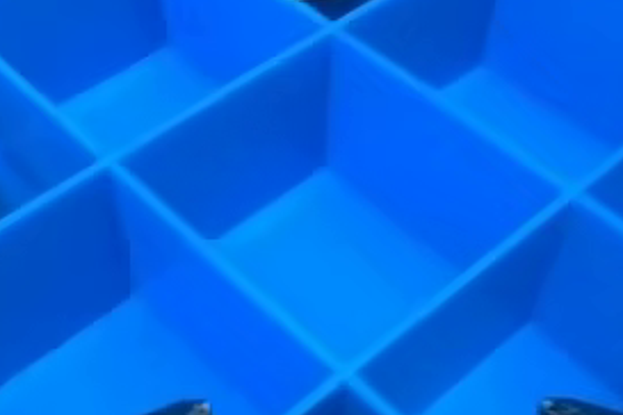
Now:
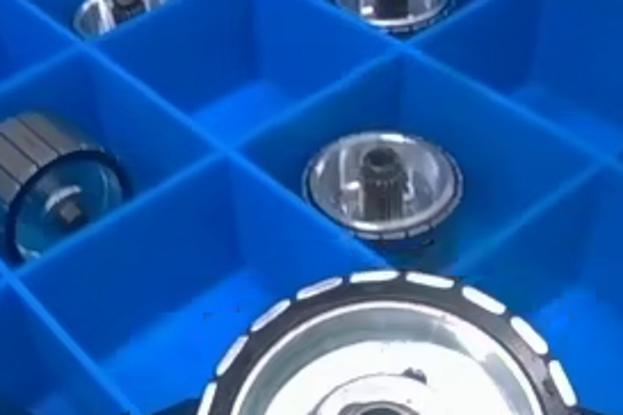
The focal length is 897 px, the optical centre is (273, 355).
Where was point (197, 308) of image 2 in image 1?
[122, 71]
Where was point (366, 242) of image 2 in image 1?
[284, 1]
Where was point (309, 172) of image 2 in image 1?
out of view
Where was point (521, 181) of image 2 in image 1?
out of view
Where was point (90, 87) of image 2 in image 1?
out of view
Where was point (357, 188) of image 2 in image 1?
out of view
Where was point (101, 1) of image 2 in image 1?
out of view
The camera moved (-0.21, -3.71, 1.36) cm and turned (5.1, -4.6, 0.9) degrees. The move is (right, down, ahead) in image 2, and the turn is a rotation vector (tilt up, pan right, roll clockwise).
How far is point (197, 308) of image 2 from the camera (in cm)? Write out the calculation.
Same point in image 1: (122, 71)
Lens distortion: small
Without the rotation = (122, 71) rotated by (-5.1, 4.6, -0.9) degrees = (194, 161)
Disparity in y = 161 - 308 = -147 px
Pixels from centre = 161 - 355 = -194 px
Depth = (focal length × move down - pixels from centre × move ahead) / disparity = (897 × (-3.71) - (-194) × 1.36) / (-147) = (-3327.87 - (-263.84)) / (-147) = -3064.03 / (-147) = 20.8 cm
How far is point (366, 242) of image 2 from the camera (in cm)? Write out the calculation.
Same point in image 1: (284, 1)
Lens distortion: small
Without the rotation = (284, 1) rotated by (-5.1, 4.6, -0.9) degrees = (350, 89)
Disparity in y = 89 - 242 = -153 px
Pixels from centre = 89 - 355 = -266 px
Depth = (focal length × move down - pixels from centre × move ahead) / disparity = (897 × (-3.71) - (-266) × 1.36) / (-153) = (-3327.87 - (-361.76)) / (-153) = -2966.11 / (-153) = 19.4 cm
